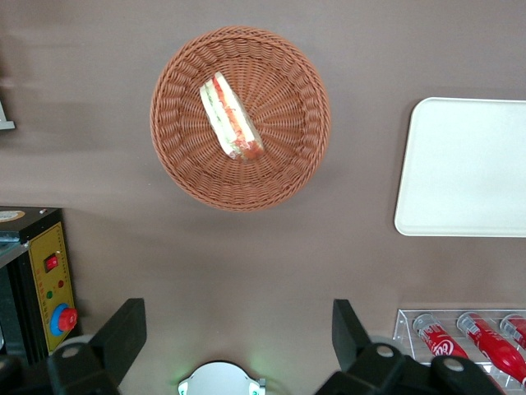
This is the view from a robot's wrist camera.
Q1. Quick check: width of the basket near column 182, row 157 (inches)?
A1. That'd be about 11 in.

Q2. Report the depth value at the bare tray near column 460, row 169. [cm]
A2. It's roughly 61 cm from the lens.

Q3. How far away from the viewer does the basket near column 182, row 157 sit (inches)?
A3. About 22 in.

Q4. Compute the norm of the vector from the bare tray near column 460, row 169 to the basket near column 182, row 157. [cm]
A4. Roughly 52 cm.

